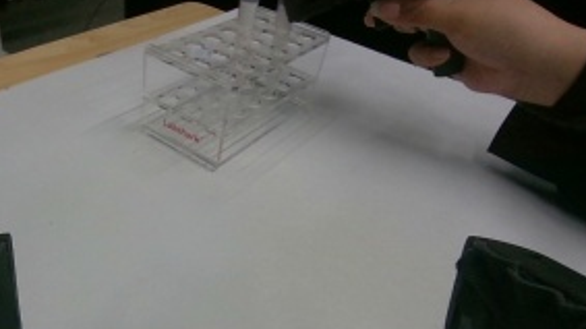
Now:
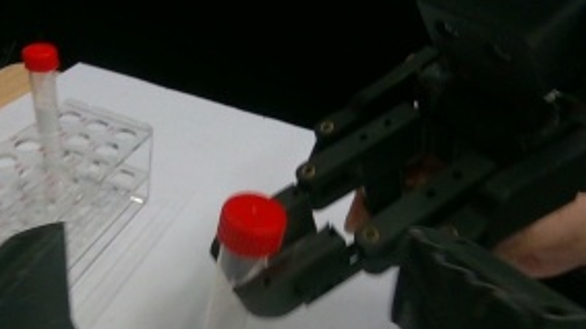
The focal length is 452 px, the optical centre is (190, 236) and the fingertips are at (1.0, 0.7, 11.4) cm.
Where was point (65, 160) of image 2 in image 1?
[255, 48]
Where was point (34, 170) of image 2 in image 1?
[233, 49]
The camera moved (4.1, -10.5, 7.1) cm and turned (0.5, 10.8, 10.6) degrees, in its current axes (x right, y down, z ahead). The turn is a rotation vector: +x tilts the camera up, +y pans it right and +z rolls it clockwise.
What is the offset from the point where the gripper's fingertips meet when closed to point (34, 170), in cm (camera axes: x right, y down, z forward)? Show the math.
Same point in image 1: (233, 49)
Lens distortion: small
Corrected for the turn = (233, 49) rotated by (-0.5, -10.8, -10.6) degrees = (113, 55)
Parallax in y = 55 − 170 = -115 px
Pixels from centre = 55 − 236 = -181 px
Depth = (focal length × move down − pixels from centre × move ahead) ÷ parallax = (452 × (-10.5) − (-181) × 7.1) ÷ (-115) = (-4746 − (-1285.1)) ÷ (-115) = -3460.9 ÷ (-115) = 30.1 cm
Right of the camera = (x − centre x) × depth ÷ focal length = (34 − 190) × 30.1 ÷ 452 = -10.4 cm
Down from the camera = (y − centre y) × depth ÷ focal length = (170 − 236) × 30.1 ÷ 452 = -4.4 cm
From the fingertips = (right, down, depth) − fingertips = (-10.4, -4.4, 30.1) − (1.0, 0.7, 11.4) = (-11.4, -5.1, 18.7) cm
If I closed now, would that point be between the fingertips? no
